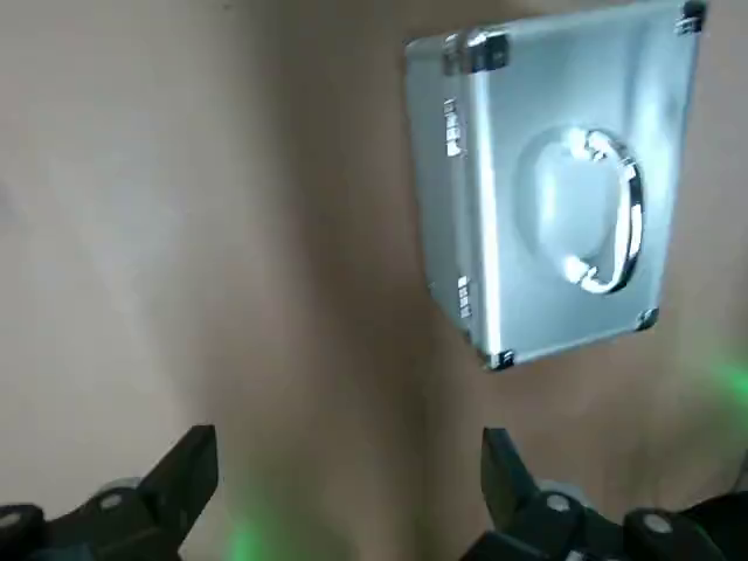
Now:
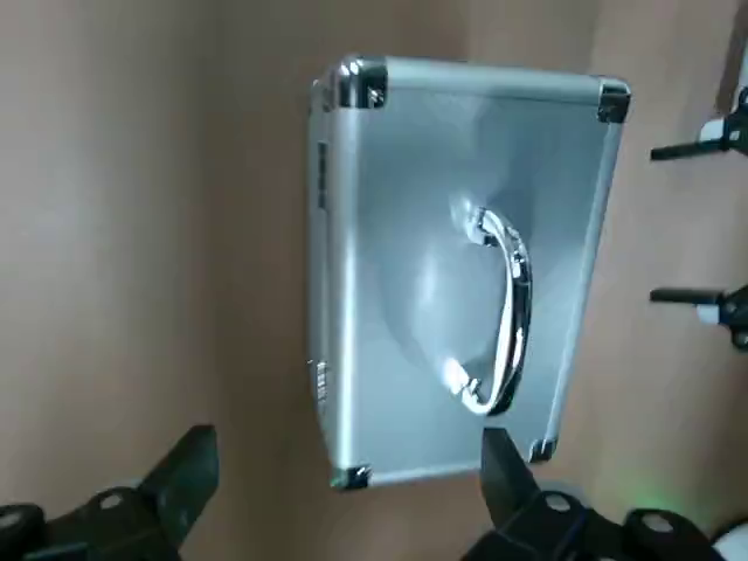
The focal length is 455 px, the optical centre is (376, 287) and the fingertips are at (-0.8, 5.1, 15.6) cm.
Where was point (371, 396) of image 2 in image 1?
[511, 295]
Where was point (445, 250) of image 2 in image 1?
[560, 169]
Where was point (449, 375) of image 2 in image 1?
[569, 269]
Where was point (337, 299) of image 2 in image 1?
[479, 225]
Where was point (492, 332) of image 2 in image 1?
[603, 228]
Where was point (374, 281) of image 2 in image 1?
[507, 204]
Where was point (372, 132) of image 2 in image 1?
[498, 87]
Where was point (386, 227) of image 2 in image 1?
[513, 160]
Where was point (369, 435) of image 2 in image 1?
[513, 325]
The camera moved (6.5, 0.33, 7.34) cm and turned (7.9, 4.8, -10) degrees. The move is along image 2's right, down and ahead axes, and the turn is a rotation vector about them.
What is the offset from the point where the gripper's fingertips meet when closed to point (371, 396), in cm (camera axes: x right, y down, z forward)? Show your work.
Same point in image 1: (511, 295)
Lens distortion: small
With the camera's turn undone = (511, 295) rotated by (-7.9, -4.8, 10) degrees = (463, 377)
Disparity in x = 463 - 371 = 92 px
Pixels from centre = 463 - 376 = 87 px
Depth = (focal length · move right - pixels from centre · move ahead) / disparity = (455 · 6.5 - 87 · 7.34) / 92 = (2957.5 - 638.58) / 92 = 2318.92 / 92 = 25.2 cm
Right of the camera = (x - centre x) · depth / focal length = (371 - 376) · 25.2 / 455 = -0.3 cm
Down from the camera = (y - centre y) · depth / focal length = (396 - 287) · 25.2 / 455 = 6.0 cm
From the fingertips = (right, down, depth) - fingertips = (-0.3, 6.0, 25.2) - (-0.8, 5.1, 15.6) = (0.5, 0.9, 9.6) cm
Between the fingers? no
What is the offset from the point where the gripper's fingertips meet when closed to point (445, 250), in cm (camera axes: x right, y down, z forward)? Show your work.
Same point in image 1: (560, 169)
Lens distortion: small
With the camera's turn undone = (560, 169) rotated by (-7.9, -4.8, 10) degrees = (525, 265)
Disparity in x = 525 - 445 = 80 px
Pixels from centre = 525 - 376 = 149 px
Depth = (focal length · move right - pixels from centre · move ahead) / disparity = (455 · 6.5 - 149 · 7.34) / 80 = (2957.5 - 1093.66) / 80 = 1863.84 / 80 = 23.3 cm
Right of the camera = (x - centre x) · depth / focal length = (445 - 376) · 23.3 / 455 = 3.5 cm
Down from the camera = (y - centre y) · depth / focal length = (250 - 287) · 23.3 / 455 = -1.9 cm
From the fingertips = (right, down, depth) - fingertips = (3.5, -1.9, 23.3) - (-0.8, 5.1, 15.6) = (4.3, -7.0, 7.7) cm
Between the fingers? no
